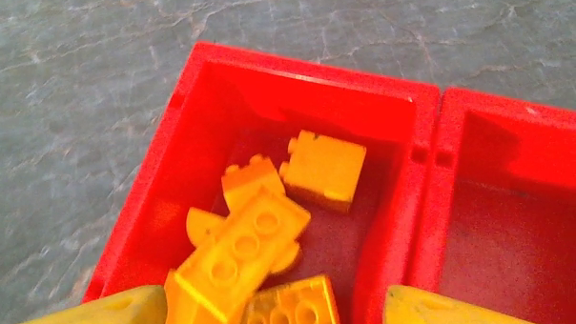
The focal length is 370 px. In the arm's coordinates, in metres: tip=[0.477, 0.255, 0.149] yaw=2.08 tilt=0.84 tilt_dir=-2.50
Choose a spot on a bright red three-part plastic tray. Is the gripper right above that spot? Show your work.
Bright red three-part plastic tray: pixel (464, 204)
Going straight down, the gripper lands at: (305, 307)
Offset right in the image ≈ 0.093 m
Offset up in the image ≈ 0.057 m
Image right, in the arm's axes = (cos(yaw), sin(yaw)) = (cos(2.08), sin(2.08)) = (-0.487, 0.873)
Image up, in the arm's axes = (-sin(yaw), cos(yaw)) = (-0.873, -0.487)
Move = offset right × image right + offset up × image up = 0.093 × (-0.487, 0.873) + 0.057 × (-0.873, -0.487) = (-0.095, 0.053) m
Goal = tip + move = (0.477, 0.255) + (-0.095, 0.053) = (0.382, 0.308) m
Length of the move = √((-0.095)² + 0.053²) = 0.109 m
Lined up (within 0.02 m)? 0.109 ≥ 0.02, so no
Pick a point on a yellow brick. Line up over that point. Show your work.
Yellow brick: pixel (291, 319)
Going straight down, the gripper lands at: (305, 307)
Offset right in the image ≈ -0.007 m
Offset up in the image ≈ -0.005 m
Image right, in the arm's axes = (cos(yaw), sin(yaw)) = (cos(2.08), sin(2.08)) = (-0.487, 0.873)
Image up, in the arm's axes = (-sin(yaw), cos(yaw)) = (-0.873, -0.487)
Move = offset right × image right + offset up × image up = -0.007 × (-0.487, 0.873) + (-0.005) × (-0.873, -0.487) = (0.008, -0.004) m
Goal = tip + move = (0.477, 0.255) + (0.008, -0.004) = (0.485, 0.251) m
Length of the move = √(0.008² + (-0.004)²) = 0.009 m
Lined up before the move (within 0.02 m)? 0.009 < 0.02, so yes
